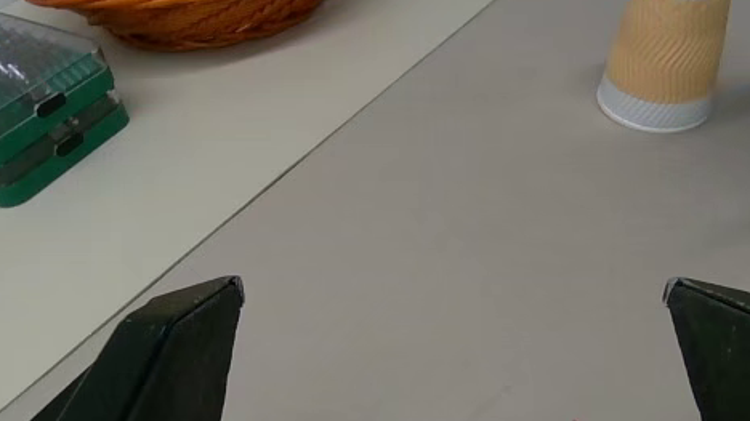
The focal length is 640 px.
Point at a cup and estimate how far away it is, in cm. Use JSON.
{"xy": [657, 85], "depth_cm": 35.5}
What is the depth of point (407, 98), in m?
0.418
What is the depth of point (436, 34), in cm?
47.2
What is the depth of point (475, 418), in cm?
25.8
